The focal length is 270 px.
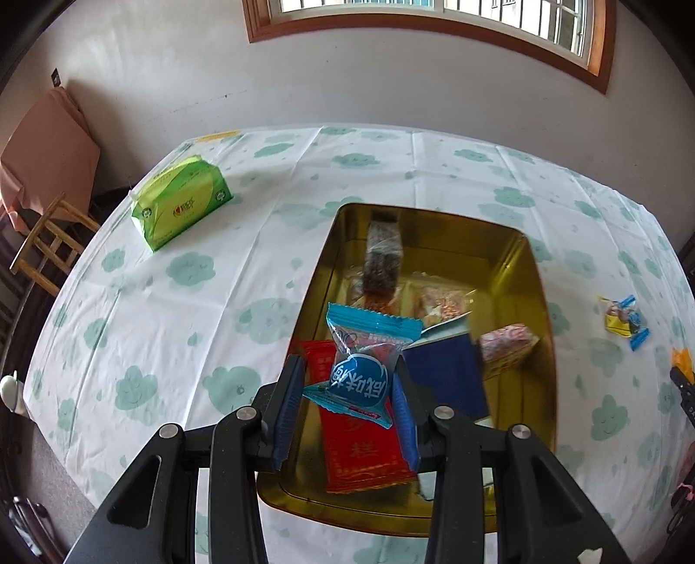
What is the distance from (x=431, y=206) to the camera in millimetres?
293

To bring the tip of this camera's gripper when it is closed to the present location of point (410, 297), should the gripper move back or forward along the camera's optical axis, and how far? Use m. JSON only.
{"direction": "forward", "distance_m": 0.081}

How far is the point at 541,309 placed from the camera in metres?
0.161

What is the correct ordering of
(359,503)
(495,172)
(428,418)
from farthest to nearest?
1. (495,172)
2. (359,503)
3. (428,418)

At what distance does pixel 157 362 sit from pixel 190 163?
250 millimetres

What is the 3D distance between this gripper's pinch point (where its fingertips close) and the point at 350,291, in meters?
0.092

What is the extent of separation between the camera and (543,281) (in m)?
0.227

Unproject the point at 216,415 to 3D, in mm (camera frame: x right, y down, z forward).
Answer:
(-102, 96, 178)

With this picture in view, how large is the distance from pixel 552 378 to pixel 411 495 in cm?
12.3

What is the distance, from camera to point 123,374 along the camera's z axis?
195mm

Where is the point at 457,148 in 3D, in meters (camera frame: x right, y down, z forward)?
(0.191, -0.251, 0.381)

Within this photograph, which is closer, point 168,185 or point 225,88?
point 168,185

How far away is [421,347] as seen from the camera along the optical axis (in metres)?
0.164

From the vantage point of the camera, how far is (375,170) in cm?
34.0

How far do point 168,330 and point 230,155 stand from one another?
35.0 centimetres

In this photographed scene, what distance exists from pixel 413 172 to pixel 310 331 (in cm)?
27.0

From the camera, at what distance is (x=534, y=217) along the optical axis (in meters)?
0.281

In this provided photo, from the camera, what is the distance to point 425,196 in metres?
0.303

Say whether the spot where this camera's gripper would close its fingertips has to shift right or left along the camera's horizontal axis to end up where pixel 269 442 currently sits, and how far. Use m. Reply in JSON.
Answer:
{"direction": "left", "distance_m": 0.022}

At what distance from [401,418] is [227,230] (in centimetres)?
28.6

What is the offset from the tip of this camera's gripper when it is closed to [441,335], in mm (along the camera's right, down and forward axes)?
(63, -8, 36)

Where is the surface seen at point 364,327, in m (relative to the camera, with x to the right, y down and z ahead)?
(0.008, 0.014, 0.112)

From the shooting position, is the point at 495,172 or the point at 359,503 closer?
the point at 359,503

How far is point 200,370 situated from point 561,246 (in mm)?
420

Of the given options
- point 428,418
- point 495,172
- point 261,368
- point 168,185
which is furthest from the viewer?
point 495,172

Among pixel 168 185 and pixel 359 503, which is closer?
pixel 359 503

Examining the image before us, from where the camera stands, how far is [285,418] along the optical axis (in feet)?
0.258
